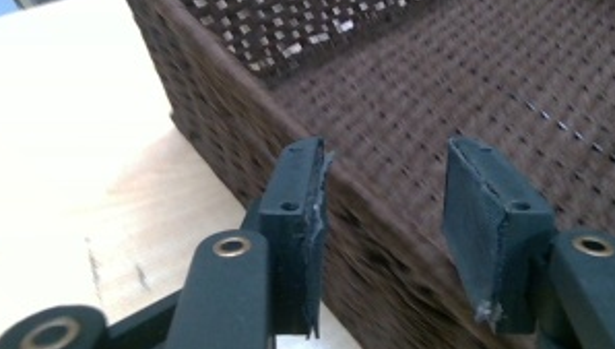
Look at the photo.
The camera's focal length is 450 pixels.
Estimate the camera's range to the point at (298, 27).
0.298 metres
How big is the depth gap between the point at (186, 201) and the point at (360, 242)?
0.131 metres
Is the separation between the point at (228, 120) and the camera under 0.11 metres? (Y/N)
N
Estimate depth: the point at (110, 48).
0.358 metres
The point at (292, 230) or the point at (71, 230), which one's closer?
the point at (292, 230)
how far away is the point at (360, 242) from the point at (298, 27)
0.203 metres
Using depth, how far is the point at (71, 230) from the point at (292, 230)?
0.226 metres
